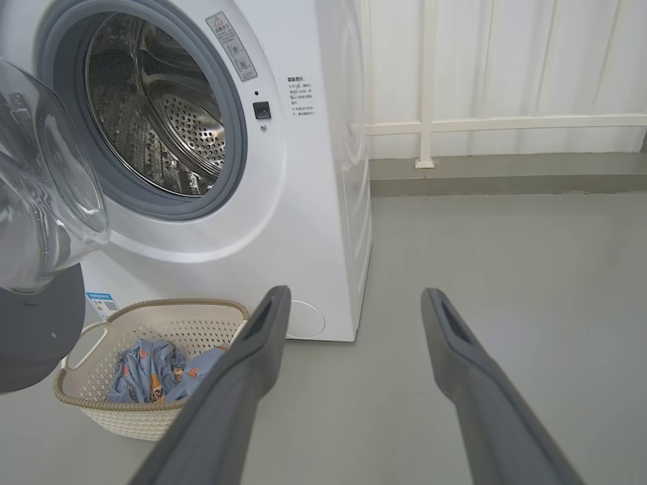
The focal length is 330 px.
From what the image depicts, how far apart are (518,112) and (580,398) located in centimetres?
97.9

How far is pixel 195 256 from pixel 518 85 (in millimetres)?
1143

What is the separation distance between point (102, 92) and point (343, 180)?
0.44 m

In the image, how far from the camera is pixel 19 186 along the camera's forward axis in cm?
33.6

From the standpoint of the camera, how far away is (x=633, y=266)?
0.73 metres

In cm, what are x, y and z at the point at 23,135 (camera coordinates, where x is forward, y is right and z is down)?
(35.0, -30.9, -11.1)

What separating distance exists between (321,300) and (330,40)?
1.305 feet

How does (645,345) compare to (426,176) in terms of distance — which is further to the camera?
(426,176)

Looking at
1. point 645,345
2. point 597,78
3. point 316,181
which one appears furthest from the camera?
point 597,78

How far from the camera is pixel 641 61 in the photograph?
3.118 feet

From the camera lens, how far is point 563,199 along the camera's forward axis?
3.494 ft

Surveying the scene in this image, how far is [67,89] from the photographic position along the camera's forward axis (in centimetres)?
50.4

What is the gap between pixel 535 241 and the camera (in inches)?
34.69

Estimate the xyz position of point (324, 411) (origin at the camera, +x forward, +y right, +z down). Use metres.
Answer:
(0.559, 0.002, 0.282)

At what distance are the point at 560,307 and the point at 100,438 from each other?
2.971 ft

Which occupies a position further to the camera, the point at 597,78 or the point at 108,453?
the point at 597,78

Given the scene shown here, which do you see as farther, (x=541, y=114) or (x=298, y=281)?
(x=541, y=114)

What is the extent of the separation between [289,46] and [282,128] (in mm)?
103

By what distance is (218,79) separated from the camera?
43.9 centimetres

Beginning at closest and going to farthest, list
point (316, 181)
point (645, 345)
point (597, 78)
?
point (316, 181)
point (645, 345)
point (597, 78)

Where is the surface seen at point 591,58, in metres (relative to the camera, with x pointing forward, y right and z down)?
(0.978, 0.849, -0.587)

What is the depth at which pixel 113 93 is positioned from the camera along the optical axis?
0.62 m

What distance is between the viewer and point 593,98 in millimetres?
1034
